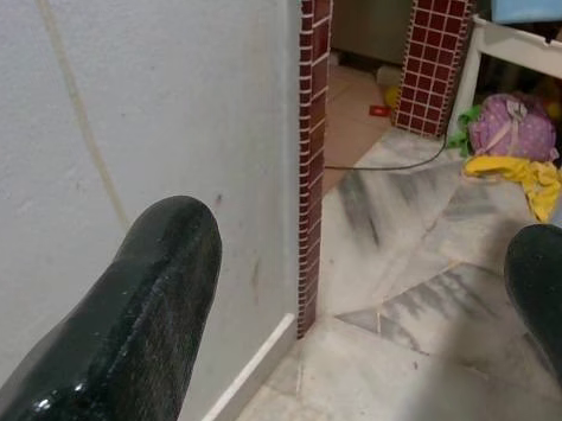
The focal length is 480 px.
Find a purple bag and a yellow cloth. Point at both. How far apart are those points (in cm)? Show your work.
Purple bag: pixel (512, 126), depth ≈ 144.9 cm
Yellow cloth: pixel (541, 182), depth ≈ 143.7 cm
Difference in the image plane ≈ 18.8 cm
Depth difference = 144.9 - 143.7 = 1.2 cm
Total distance = √(difference in the image plane² + depth difference²) = √(18.8² + 1.2²) = 18.8 cm
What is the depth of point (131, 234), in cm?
8.5
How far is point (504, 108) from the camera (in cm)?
146.5
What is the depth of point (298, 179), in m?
0.741
